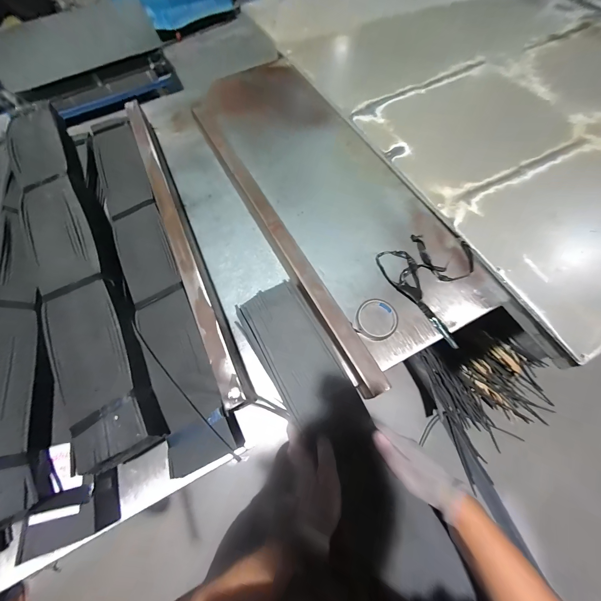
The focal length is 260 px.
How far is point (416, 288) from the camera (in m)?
0.591
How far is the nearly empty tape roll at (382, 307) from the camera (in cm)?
56.4
